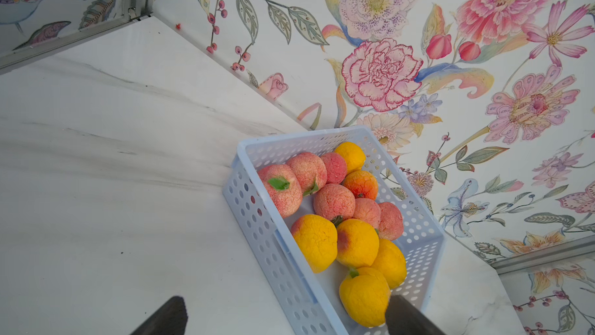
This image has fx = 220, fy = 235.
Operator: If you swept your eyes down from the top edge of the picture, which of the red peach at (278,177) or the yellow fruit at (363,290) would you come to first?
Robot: the red peach
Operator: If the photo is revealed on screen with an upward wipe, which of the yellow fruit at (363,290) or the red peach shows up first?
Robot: the yellow fruit
